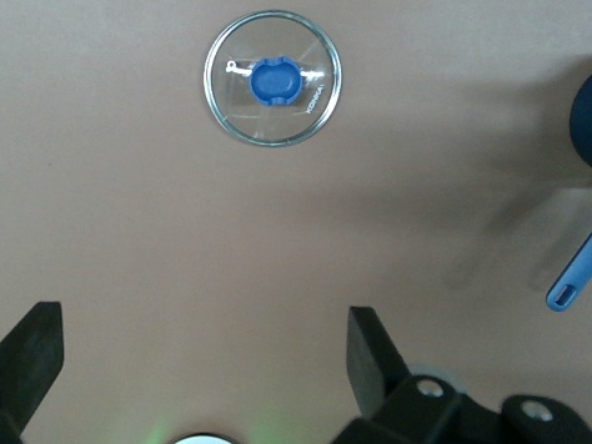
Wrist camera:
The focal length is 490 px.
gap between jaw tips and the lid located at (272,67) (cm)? 42.9
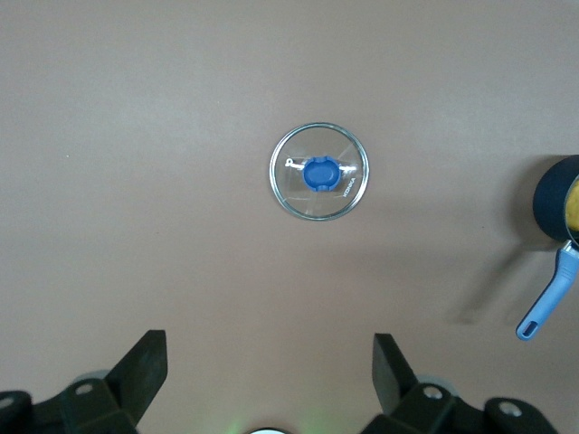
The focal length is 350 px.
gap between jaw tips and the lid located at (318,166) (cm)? 42.9
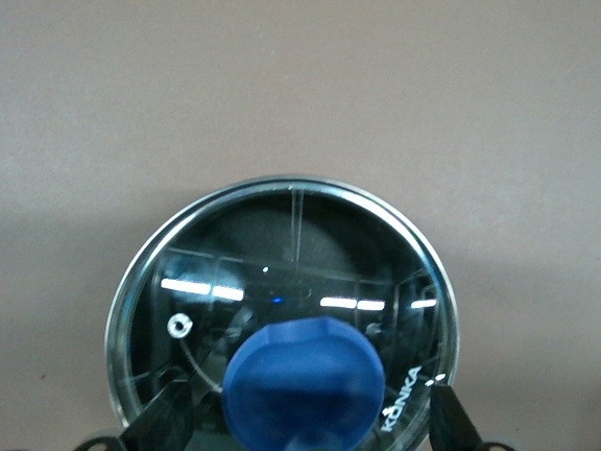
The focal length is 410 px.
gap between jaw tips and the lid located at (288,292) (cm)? 7.3
